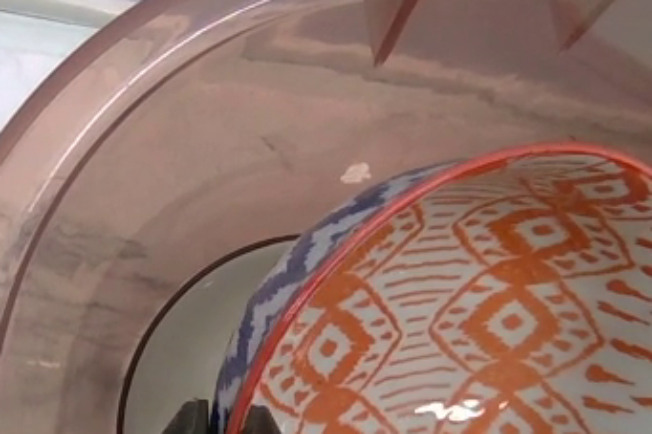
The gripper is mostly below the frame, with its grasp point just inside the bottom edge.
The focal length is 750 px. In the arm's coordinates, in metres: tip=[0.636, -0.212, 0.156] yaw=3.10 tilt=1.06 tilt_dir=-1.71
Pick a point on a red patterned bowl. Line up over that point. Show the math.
Red patterned bowl: pixel (490, 369)
Spot straight below the gripper: (227, 424)
Gap right in the image ≈ 0.068 m
Gap up in the image ≈ 0.015 m
Image right, in the arm's axes = (cos(yaw), sin(yaw)) = (cos(3.10), sin(3.10)) = (-0.999, 0.042)
Image up, in the arm's axes = (-sin(yaw), cos(yaw)) = (-0.042, -0.999)
Move = gap right · image right + gap up · image up = 0.068 · (-0.999, 0.042) + 0.015 · (-0.042, -0.999) = (-0.069, -0.012) m
Target = tip + move = (0.636, -0.212) + (-0.069, -0.012) = (0.567, -0.224) m
Distance to move = √((-0.069)² + (-0.012)²) = 0.070 m
Already lined up (within 0.02 m)? 0.070 ≥ 0.02, so no
